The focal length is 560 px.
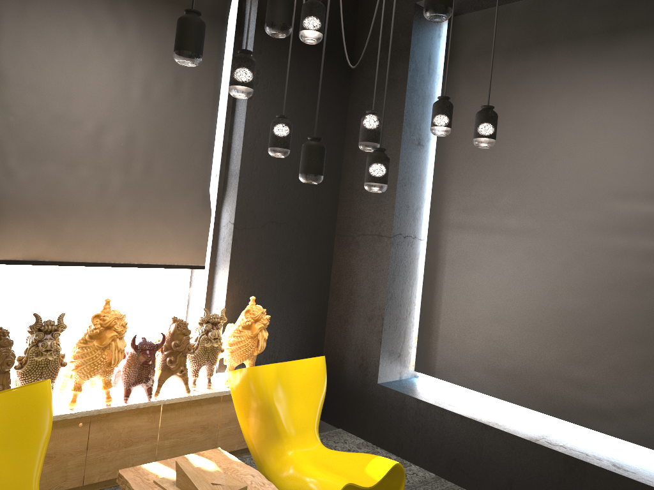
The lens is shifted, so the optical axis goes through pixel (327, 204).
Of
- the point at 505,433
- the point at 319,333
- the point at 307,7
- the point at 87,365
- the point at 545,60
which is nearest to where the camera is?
the point at 307,7

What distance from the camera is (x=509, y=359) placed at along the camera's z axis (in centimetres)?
428

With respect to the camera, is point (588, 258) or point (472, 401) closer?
point (588, 258)

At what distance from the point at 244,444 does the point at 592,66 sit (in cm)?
371

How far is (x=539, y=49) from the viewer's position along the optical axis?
4.35 m

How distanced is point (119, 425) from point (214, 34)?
2934 millimetres

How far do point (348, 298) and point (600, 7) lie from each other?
9.87 ft

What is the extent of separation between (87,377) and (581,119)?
145 inches

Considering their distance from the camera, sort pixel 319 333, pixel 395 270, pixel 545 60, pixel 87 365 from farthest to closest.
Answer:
pixel 319 333 → pixel 395 270 → pixel 545 60 → pixel 87 365

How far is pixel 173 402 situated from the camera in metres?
3.68

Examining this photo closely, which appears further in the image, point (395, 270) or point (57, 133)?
point (395, 270)

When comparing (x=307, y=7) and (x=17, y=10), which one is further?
(x=17, y=10)

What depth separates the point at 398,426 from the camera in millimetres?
4450

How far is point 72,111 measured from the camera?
3.80m

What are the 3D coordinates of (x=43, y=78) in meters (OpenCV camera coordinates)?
(-1.84, -0.82, 3.67)

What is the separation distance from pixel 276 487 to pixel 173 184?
2.26m

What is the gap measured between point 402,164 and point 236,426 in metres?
2.42

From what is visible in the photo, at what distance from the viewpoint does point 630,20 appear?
3876 mm

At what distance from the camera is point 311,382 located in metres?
3.63

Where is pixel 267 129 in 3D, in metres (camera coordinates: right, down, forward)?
(-0.49, -0.61, 4.63)

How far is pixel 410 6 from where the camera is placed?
15.7 ft

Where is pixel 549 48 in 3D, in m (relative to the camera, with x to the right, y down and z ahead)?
(1.69, -1.18, 4.29)

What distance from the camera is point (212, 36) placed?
14.8 ft
